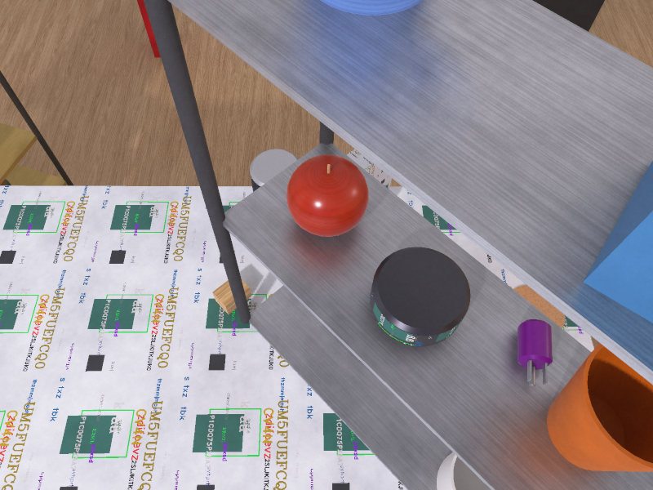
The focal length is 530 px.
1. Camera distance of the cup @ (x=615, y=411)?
437 millimeters.
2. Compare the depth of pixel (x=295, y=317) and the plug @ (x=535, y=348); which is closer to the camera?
The plug @ (x=535, y=348).
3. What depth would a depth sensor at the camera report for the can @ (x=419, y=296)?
453 millimeters.
